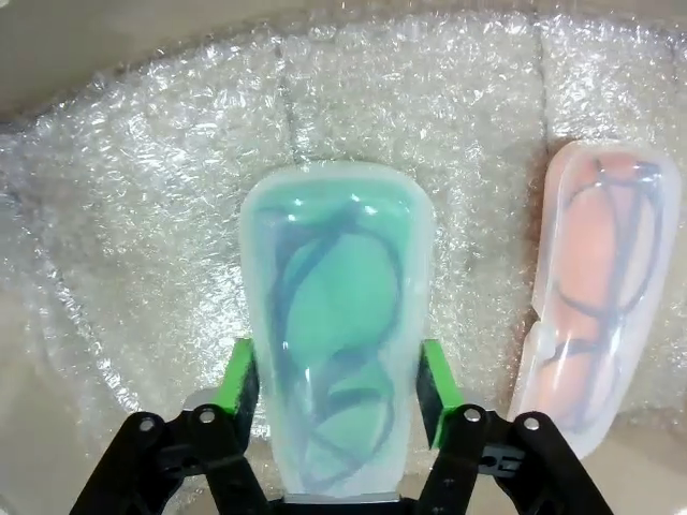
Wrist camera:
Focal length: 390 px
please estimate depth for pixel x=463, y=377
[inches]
roughly 7.0 inches
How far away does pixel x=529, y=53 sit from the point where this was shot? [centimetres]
roughly 11.7 centimetres
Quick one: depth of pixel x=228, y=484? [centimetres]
roughly 7.4 centimetres
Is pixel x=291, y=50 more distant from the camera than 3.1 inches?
yes
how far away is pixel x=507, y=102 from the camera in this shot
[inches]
roughly 5.0 inches
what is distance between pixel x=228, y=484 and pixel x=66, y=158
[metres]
roughly 0.137 metres
